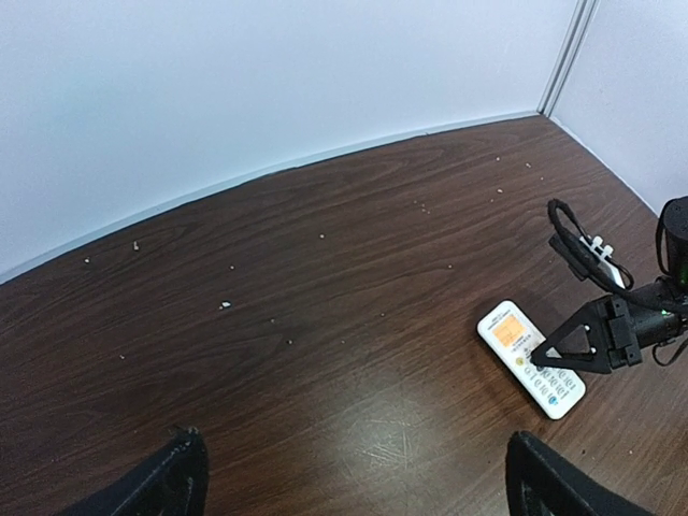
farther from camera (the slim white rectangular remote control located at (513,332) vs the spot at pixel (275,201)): The spot at pixel (275,201)
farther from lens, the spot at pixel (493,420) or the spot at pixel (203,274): The spot at pixel (203,274)
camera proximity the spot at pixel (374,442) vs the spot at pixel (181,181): The spot at pixel (374,442)
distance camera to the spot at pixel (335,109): 49.2 cm
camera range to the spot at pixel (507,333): 34.0 cm
